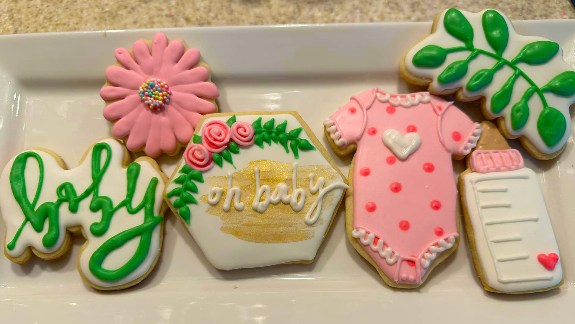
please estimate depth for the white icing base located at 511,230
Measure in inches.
8.0 inches
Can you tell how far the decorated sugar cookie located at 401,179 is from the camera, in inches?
8.1 inches
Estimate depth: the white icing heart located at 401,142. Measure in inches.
8.2 inches
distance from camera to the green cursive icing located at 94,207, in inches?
8.1 inches
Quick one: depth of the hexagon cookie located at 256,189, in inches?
8.2 inches
